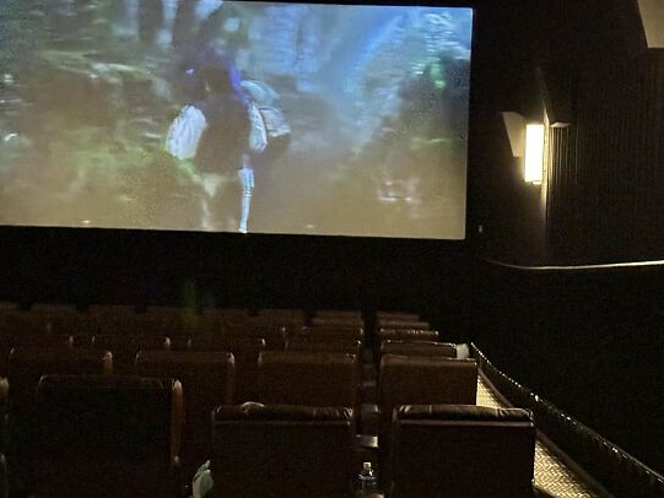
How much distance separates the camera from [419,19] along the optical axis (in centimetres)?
1032

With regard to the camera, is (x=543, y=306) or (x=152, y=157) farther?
(x=152, y=157)

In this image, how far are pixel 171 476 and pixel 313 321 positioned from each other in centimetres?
532

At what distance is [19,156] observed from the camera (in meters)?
10.4

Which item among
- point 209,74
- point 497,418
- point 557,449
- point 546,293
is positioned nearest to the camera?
point 497,418

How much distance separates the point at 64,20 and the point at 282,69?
259 cm

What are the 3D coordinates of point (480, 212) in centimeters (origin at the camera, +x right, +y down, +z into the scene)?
(183, -45, 1088)

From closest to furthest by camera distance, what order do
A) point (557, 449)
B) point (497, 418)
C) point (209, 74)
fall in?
point (497, 418) < point (557, 449) < point (209, 74)

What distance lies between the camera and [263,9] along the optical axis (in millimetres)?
10359

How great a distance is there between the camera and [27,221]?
10.5m

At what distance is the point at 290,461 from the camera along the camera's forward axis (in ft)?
8.08

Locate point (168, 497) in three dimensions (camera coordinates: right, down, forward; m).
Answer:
(-0.49, 0.74, 2.69)

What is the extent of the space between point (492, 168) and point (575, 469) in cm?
593

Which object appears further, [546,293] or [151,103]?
[151,103]

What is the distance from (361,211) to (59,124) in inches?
143

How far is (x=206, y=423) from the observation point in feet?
12.7

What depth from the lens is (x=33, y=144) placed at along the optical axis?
34.2ft

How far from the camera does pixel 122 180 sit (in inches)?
411

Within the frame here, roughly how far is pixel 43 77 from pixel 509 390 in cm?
658

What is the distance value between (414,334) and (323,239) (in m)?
4.75

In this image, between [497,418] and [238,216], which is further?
[238,216]

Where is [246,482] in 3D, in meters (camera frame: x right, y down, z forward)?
(-0.24, 0.64, 2.47)

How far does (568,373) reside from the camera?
17.5ft
